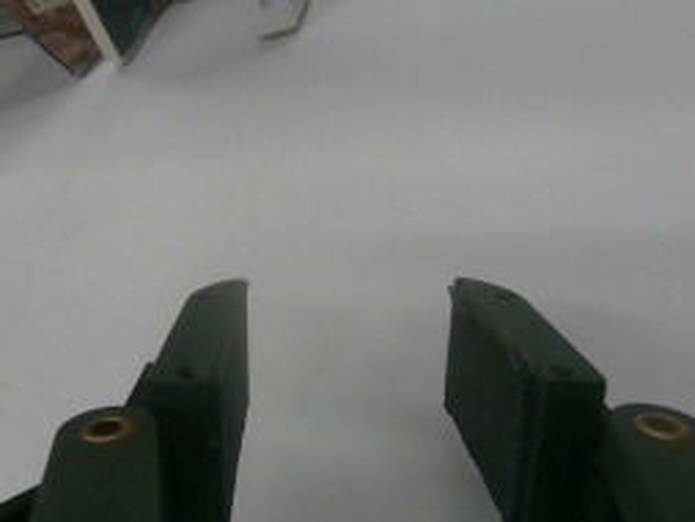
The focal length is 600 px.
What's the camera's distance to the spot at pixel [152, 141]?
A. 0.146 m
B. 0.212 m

B.

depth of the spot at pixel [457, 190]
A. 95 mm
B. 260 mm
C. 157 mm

C.

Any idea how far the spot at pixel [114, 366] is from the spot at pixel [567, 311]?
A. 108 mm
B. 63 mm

A.

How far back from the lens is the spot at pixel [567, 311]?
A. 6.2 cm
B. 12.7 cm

B.

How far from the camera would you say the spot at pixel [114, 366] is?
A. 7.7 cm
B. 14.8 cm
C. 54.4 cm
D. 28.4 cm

B.

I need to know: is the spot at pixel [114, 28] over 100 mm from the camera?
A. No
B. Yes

B.

